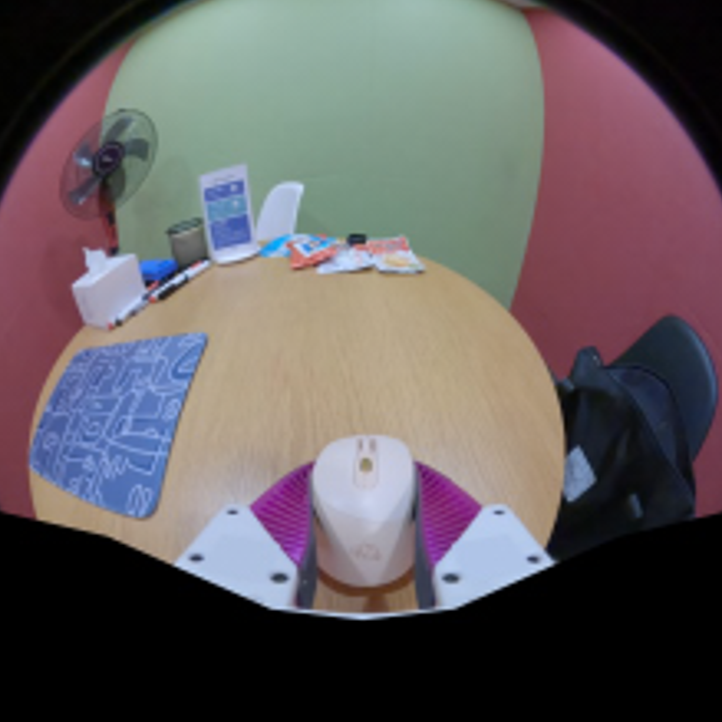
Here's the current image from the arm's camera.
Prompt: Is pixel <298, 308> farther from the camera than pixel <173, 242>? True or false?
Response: false

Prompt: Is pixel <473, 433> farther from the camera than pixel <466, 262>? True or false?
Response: false

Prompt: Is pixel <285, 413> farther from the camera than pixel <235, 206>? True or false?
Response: false

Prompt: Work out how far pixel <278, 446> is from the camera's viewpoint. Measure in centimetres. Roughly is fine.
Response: about 22 cm

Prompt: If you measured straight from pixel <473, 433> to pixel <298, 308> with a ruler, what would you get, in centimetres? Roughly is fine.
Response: about 27 cm

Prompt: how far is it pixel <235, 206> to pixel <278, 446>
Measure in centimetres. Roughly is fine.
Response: about 48 cm

